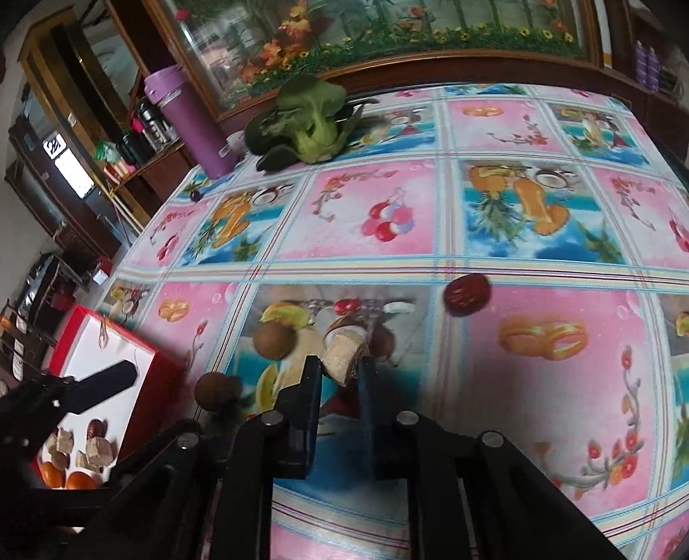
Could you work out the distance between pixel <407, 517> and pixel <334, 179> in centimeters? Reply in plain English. Estimated: 27.7 cm.
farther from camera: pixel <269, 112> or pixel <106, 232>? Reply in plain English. pixel <106, 232>
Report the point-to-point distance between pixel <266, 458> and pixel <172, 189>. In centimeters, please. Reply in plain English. It comes to 171.1 cm.
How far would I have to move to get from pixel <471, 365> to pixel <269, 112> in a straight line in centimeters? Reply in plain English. The distance is about 29.4 cm.
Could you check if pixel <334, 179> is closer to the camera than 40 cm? Yes.
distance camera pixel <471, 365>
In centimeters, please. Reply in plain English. The depth is 12.3 cm.
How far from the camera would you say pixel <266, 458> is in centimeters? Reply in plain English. The depth is 6.4 cm.
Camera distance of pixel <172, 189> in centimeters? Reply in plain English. It's 134.3 cm away.
